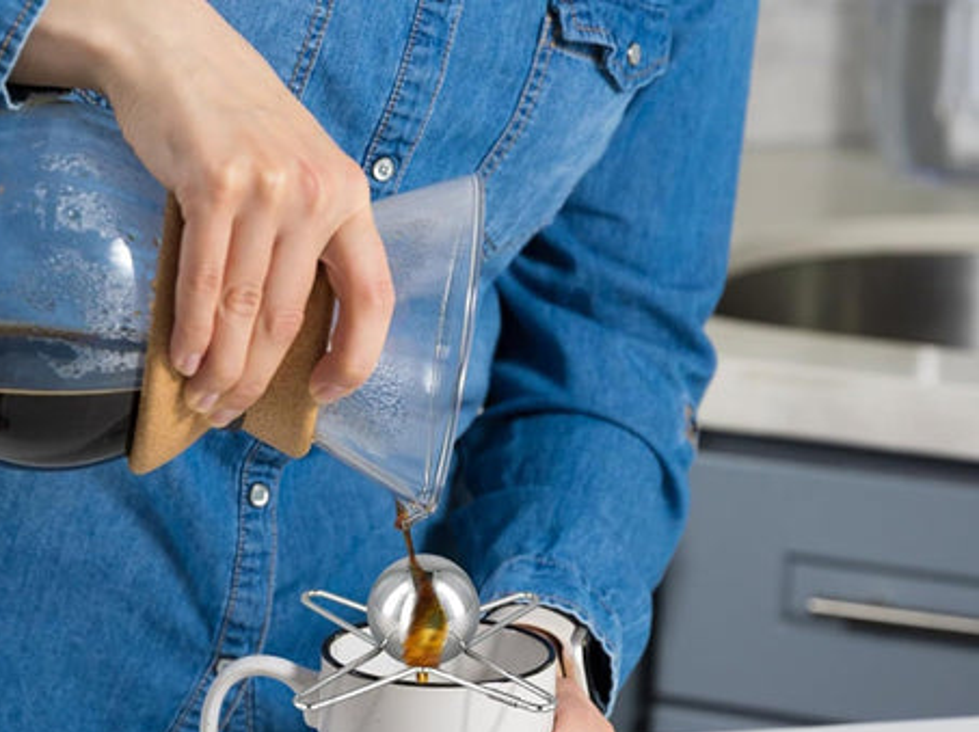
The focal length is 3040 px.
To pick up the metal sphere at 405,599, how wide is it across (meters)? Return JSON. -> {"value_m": 0.041}
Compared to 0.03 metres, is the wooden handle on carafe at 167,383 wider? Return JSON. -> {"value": true}
